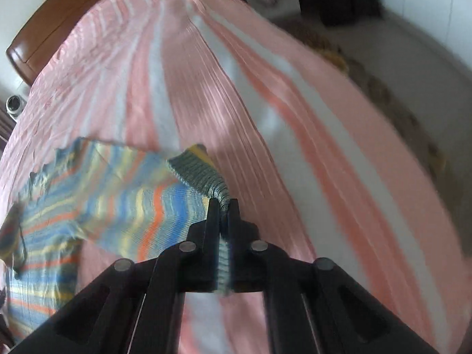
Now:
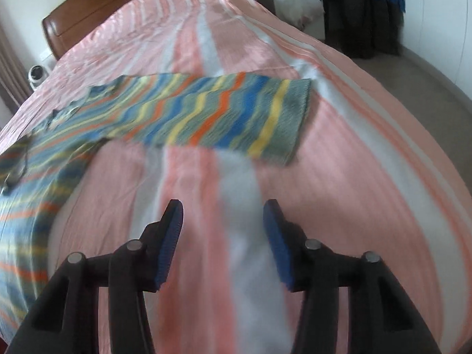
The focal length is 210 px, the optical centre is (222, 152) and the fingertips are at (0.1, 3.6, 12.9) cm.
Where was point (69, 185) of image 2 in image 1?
[69, 289]
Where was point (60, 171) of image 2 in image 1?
[57, 272]
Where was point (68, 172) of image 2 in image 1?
[64, 277]
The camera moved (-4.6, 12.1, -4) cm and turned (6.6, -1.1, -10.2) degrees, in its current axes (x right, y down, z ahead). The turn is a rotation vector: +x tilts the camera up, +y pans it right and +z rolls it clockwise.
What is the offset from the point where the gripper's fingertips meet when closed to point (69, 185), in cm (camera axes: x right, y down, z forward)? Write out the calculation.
In image 1: (69, 289)
Lens distortion: too large to triangulate
Estimated depth ≈ 19.7 cm
Right of the camera ≈ -18.1 cm
Down from the camera ≈ 3.9 cm
From the fingertips = (right, down, depth) − fingertips = (-18.1, 3.9, 19.7) − (0.1, 3.6, 12.9) = (-18.2, 0.3, 6.8) cm
Between the fingers? no
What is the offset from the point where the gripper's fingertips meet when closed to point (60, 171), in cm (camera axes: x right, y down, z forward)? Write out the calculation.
In image 1: (57, 272)
Lens distortion: too large to triangulate
Estimated depth ≈ 20.7 cm
Right of the camera ≈ -20.5 cm
Down from the camera ≈ 2.4 cm
From the fingertips = (right, down, depth) − fingertips = (-20.5, 2.4, 20.7) − (0.1, 3.6, 12.9) = (-20.6, -1.2, 7.8) cm
Between the fingers? no
